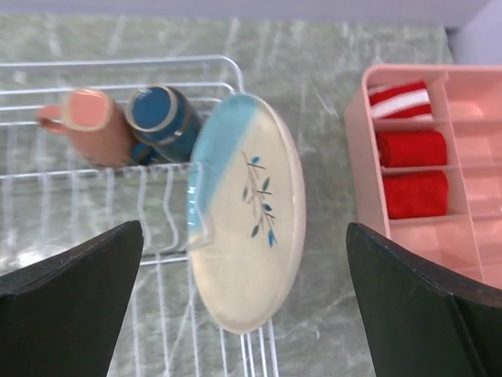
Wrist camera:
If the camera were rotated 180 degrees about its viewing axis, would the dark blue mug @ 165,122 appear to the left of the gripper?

No

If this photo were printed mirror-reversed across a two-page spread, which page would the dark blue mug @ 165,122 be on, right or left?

Right

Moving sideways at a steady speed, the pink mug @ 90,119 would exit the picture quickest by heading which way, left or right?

Left

